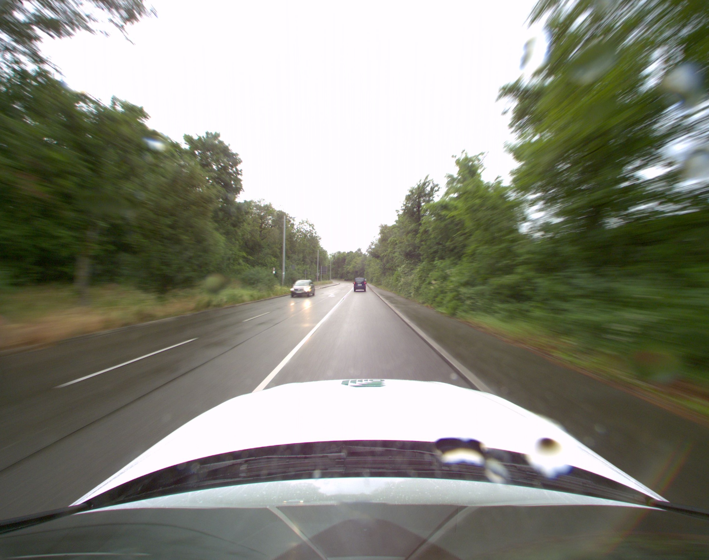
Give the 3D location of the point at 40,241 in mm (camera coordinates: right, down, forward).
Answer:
(-15071, -1709, 12535)

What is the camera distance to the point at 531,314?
6.07 m

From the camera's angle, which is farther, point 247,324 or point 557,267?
point 247,324

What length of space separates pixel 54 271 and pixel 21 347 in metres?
14.8

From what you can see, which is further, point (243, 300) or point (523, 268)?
point (243, 300)

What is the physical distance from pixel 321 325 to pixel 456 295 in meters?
6.02

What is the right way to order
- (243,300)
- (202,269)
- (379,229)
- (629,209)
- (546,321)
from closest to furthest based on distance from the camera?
(546,321), (629,209), (202,269), (243,300), (379,229)

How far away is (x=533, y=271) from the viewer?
26.5 ft

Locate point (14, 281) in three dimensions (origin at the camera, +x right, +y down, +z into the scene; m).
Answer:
(-8.81, 0.07, 6.78)

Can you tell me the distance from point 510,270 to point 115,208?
45.9 ft

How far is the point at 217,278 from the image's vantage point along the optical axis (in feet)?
95.7

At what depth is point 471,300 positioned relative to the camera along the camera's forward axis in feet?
31.4

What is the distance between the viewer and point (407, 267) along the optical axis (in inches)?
983

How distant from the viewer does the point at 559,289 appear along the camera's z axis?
6.03 metres

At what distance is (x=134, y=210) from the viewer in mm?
10830

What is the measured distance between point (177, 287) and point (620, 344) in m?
14.8

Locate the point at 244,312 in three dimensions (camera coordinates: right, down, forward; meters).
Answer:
(-5.42, 1.57, 12.48)

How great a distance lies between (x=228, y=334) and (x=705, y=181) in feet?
36.4

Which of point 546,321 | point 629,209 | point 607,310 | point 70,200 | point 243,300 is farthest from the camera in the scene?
point 243,300

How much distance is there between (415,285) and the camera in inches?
686

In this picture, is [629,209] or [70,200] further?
[70,200]

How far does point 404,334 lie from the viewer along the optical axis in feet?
23.9

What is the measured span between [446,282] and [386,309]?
10.6 ft
